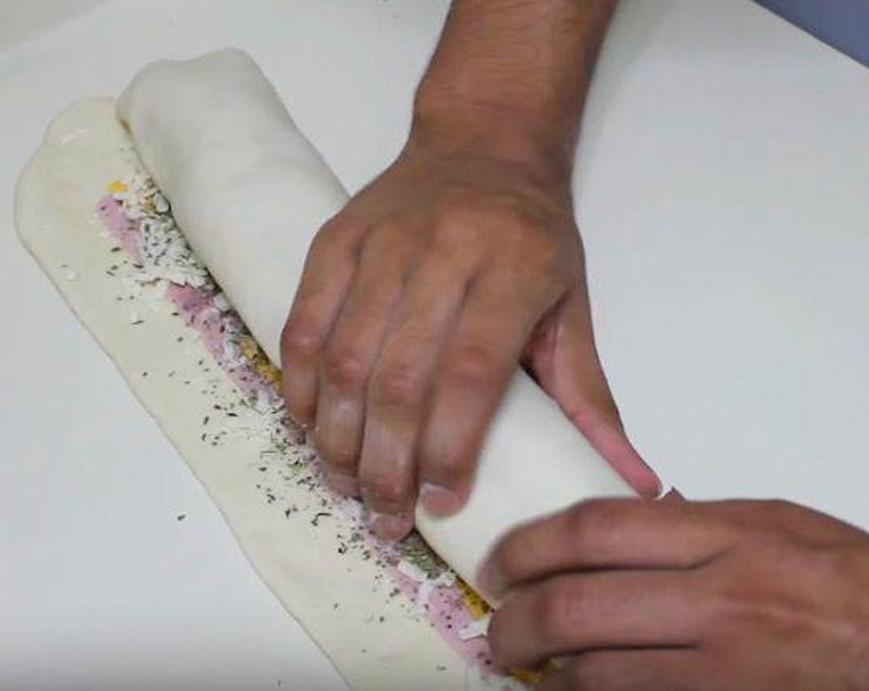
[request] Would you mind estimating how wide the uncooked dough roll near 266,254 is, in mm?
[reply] Something like 62 millimeters.
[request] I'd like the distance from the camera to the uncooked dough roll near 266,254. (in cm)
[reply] Depth: 81.6 centimeters.
